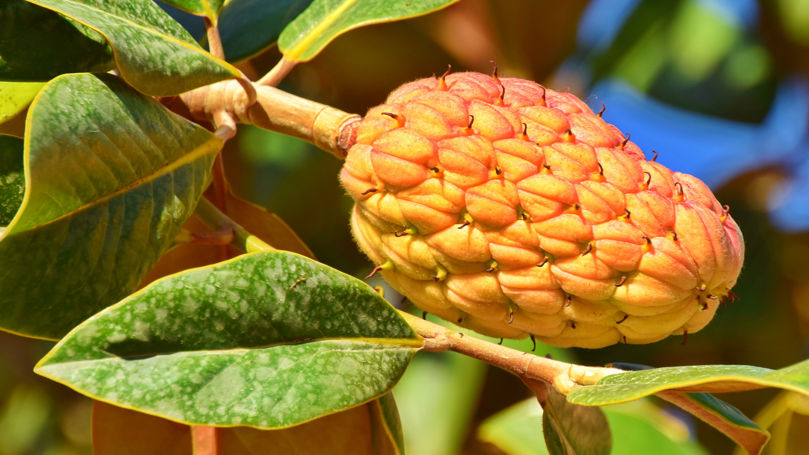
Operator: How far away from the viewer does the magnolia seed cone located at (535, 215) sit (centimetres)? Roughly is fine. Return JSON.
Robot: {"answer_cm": 24}
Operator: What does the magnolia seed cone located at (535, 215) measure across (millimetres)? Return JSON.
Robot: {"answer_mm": 59}
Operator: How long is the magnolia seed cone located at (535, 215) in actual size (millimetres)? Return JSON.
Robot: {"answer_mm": 95}
